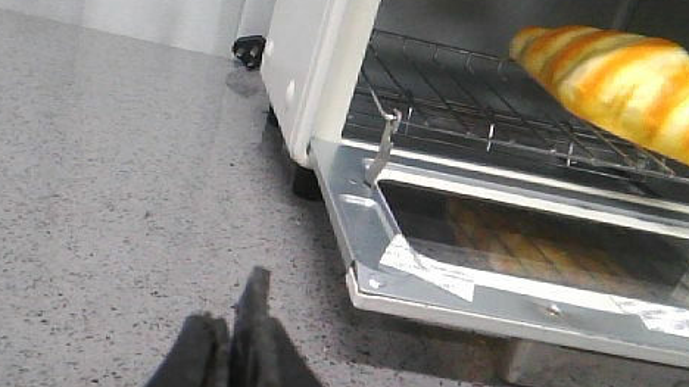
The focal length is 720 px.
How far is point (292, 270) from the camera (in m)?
0.347
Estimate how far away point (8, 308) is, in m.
0.268
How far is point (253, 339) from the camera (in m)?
0.110
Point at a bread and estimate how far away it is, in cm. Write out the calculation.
Position in the image: (629, 83)
Opposite edges: (601, 126), (638, 35)
Size in pixels = √((638 − 601)² + (126 − 35)²) = 98 px
Physical size ≈ 5.8 cm
Depth = focal length × physical size / size in pixels = 720 × 5.8 / 98 = 42.6 cm
